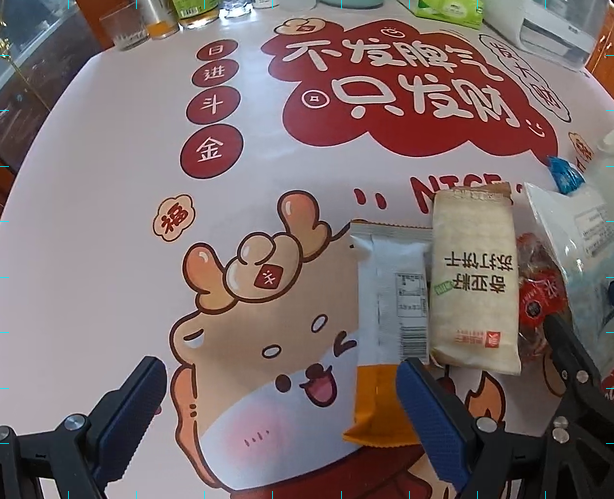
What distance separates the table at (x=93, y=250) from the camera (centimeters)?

~20.0cm

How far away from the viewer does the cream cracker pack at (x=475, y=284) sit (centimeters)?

~15.5cm

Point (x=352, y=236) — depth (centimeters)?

~18.3cm

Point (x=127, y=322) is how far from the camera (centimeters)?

~17.4cm

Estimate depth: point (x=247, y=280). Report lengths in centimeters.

~18.4cm

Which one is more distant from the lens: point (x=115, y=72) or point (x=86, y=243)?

point (x=115, y=72)

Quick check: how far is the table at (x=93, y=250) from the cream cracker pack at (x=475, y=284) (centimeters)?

~27.5cm

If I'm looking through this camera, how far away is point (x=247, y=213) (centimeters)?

~20.5cm

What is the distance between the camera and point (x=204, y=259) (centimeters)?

~19.1cm

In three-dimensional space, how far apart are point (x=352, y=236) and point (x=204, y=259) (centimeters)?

~9.7cm

